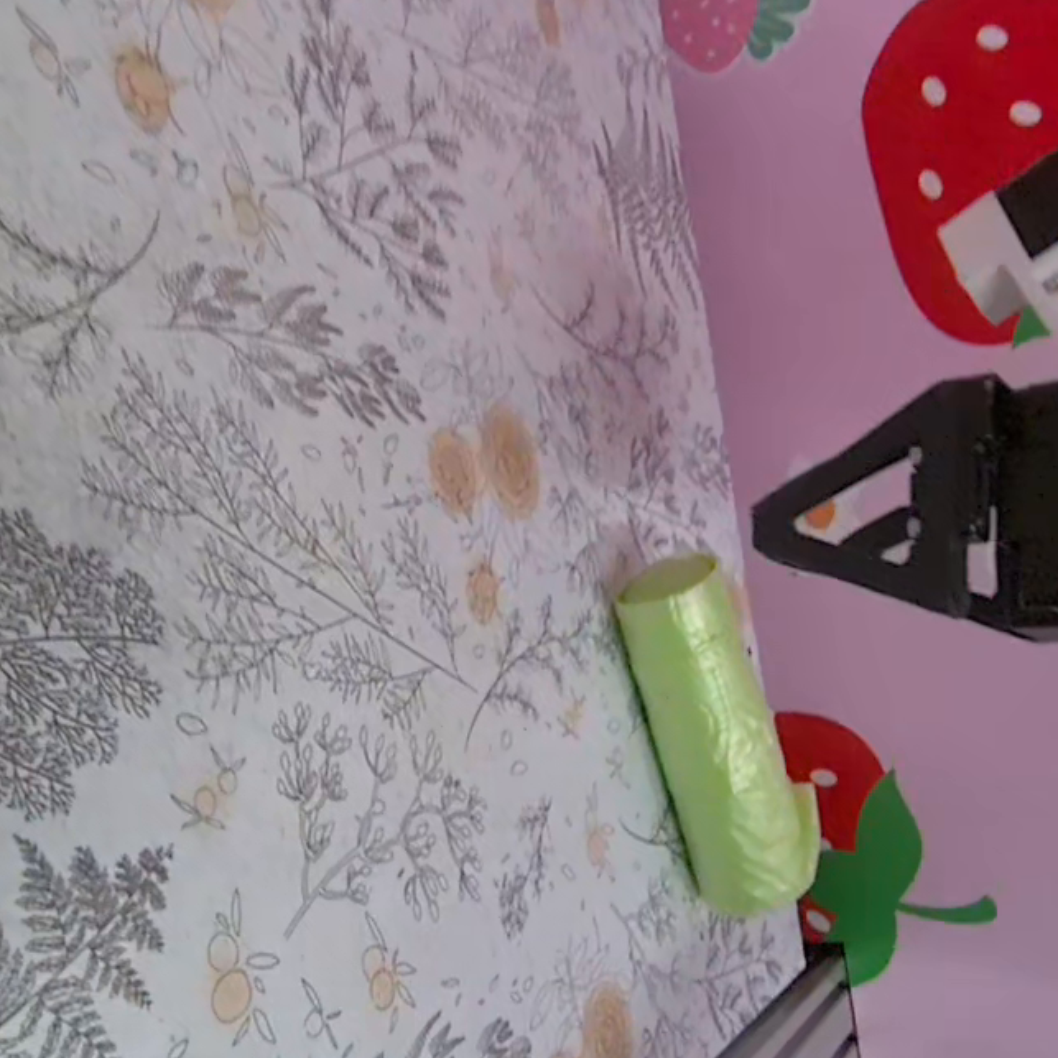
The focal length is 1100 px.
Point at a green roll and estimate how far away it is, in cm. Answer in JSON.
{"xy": [751, 818], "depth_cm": 44.9}
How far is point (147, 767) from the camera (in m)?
0.25
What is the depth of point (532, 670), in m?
0.39
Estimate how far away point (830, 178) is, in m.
0.61
